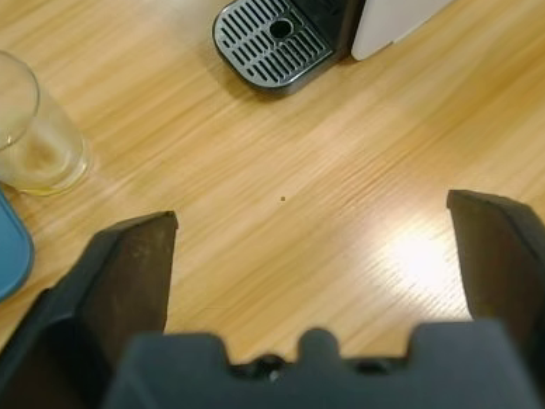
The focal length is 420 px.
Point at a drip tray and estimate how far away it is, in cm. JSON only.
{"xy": [270, 42], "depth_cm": 33.9}
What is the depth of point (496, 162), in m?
0.361
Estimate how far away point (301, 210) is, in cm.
33.8
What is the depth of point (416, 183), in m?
0.351
